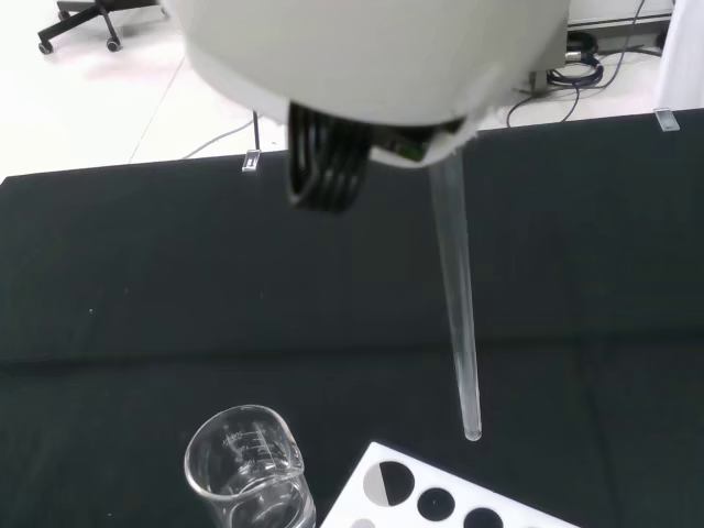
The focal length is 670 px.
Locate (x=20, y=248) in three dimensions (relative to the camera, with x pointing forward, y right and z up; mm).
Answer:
(788, -389, 20)

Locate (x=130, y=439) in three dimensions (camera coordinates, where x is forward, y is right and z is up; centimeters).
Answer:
(56.2, -18.6, -14.5)

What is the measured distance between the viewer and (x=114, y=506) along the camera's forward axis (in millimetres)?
517

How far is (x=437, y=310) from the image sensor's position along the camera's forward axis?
2.035ft

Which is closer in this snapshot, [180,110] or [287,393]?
[287,393]

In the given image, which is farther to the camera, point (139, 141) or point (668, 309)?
point (139, 141)

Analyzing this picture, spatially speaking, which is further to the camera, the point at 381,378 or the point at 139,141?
the point at 139,141

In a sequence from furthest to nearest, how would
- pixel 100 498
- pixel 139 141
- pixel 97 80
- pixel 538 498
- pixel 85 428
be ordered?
pixel 97 80
pixel 139 141
pixel 85 428
pixel 100 498
pixel 538 498

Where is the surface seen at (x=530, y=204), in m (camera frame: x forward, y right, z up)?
(0.715, 0.186, 0.065)

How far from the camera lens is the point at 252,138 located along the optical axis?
94.35 inches

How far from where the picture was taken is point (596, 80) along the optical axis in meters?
2.410

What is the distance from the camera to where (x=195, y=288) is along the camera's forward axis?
691mm

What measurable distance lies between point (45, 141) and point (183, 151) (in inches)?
24.04

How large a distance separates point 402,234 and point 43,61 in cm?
303.8

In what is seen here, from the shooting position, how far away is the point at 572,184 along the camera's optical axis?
2.396 ft

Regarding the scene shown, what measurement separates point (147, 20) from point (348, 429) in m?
3.332

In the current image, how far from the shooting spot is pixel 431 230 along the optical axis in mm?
707

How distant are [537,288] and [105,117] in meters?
2.426

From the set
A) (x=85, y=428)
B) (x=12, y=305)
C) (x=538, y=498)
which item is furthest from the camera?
(x=12, y=305)

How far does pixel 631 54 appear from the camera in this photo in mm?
2550

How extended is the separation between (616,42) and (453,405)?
2.516 meters

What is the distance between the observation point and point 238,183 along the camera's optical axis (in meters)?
0.825

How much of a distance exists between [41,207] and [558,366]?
0.649 metres
